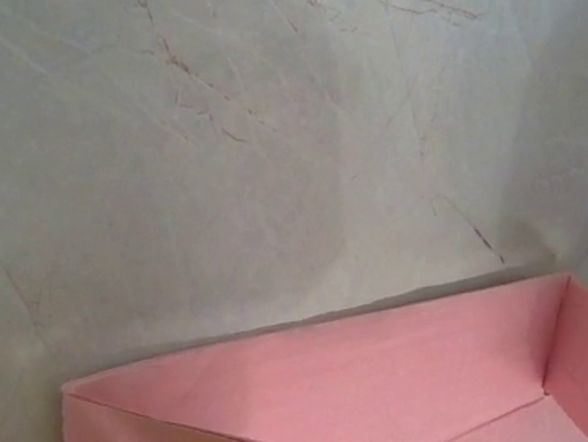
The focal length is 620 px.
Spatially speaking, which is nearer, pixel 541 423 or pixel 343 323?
pixel 343 323

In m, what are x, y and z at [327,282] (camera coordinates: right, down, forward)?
(0.007, 0.013, 0.125)

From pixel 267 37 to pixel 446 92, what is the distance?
50 mm

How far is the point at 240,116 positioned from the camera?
10.7 centimetres

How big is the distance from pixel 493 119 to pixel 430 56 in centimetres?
2.8

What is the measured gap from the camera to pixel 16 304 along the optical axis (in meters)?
0.087

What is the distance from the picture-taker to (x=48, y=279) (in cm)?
8.9

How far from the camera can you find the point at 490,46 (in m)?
0.149

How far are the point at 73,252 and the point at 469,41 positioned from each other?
0.099 metres

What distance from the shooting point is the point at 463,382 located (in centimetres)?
15.4

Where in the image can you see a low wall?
(403, 374)

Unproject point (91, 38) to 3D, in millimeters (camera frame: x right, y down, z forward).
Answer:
(-29, -26, 90)

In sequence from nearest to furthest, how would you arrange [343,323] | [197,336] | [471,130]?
[197,336] < [343,323] < [471,130]

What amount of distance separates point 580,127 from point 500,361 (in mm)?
70

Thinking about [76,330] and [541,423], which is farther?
[541,423]

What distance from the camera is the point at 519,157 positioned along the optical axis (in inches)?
6.41

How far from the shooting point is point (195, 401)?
10.4cm

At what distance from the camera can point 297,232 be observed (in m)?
0.119
